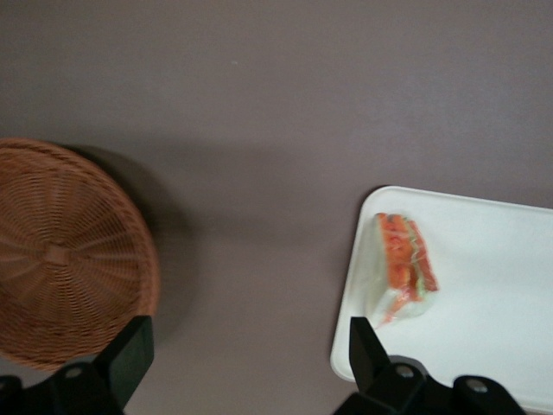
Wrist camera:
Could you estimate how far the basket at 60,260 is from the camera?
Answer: 430 mm.
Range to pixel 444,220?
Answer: 394 mm.
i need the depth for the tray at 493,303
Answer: 414 mm.
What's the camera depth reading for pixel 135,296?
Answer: 435 mm.
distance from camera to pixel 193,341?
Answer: 462 mm.
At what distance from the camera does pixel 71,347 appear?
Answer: 439 mm.
